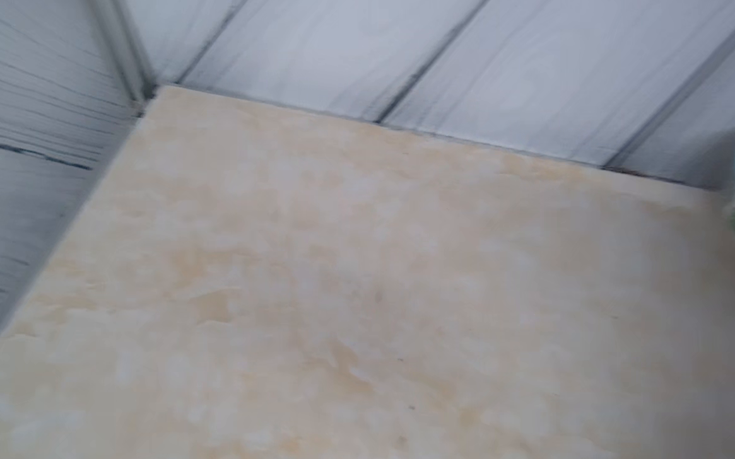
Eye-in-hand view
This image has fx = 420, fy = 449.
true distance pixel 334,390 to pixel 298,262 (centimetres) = 10.6
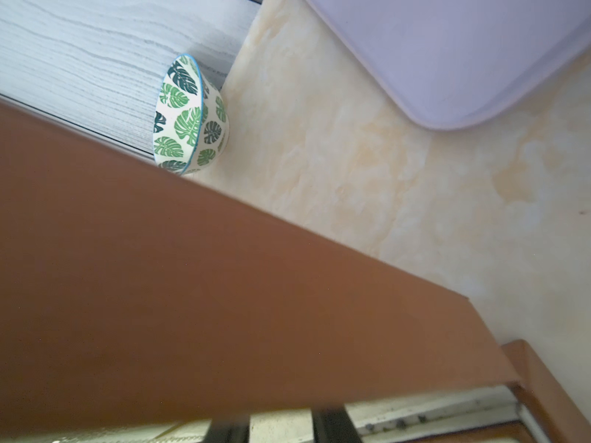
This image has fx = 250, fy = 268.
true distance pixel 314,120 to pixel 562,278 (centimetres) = 17.4
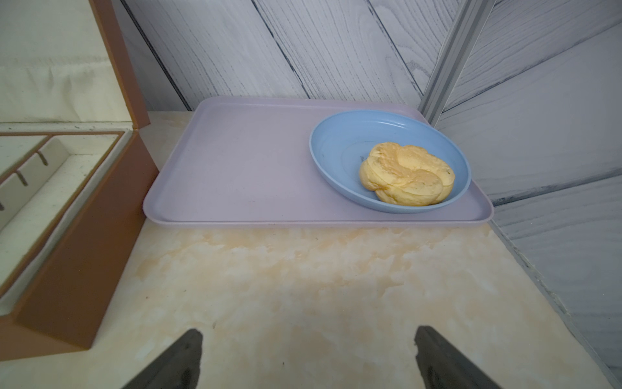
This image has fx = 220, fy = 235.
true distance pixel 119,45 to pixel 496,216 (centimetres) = 46.7
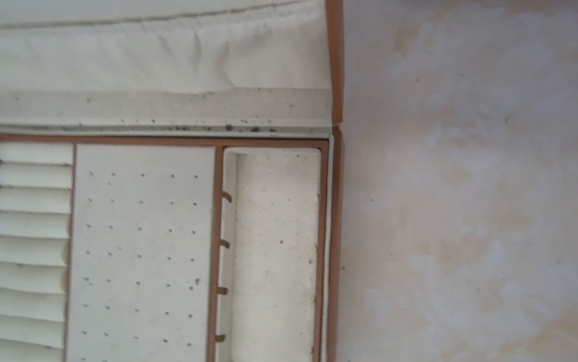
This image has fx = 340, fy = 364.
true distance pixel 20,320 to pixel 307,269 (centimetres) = 17.7
